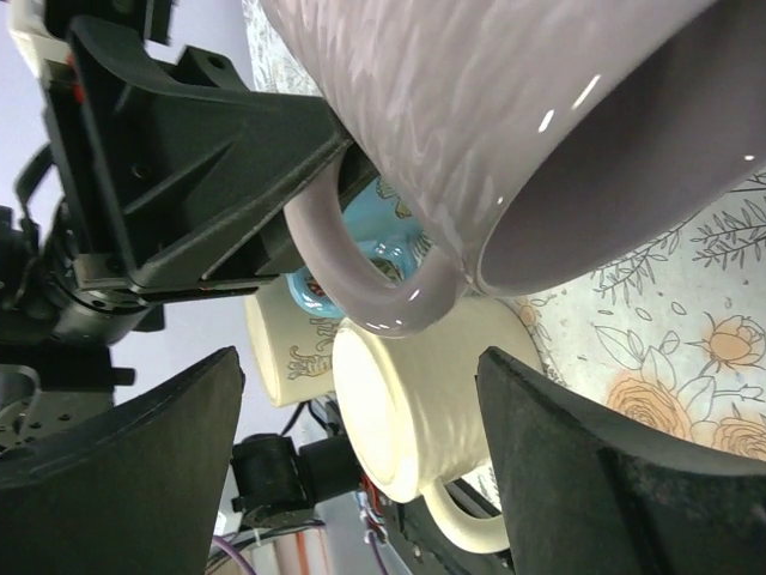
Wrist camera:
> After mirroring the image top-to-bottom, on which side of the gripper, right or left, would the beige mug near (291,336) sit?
Left.
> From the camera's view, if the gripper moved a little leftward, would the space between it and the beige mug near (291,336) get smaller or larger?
Smaller.
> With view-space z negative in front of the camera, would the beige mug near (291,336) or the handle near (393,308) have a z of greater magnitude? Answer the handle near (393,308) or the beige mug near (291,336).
The beige mug.
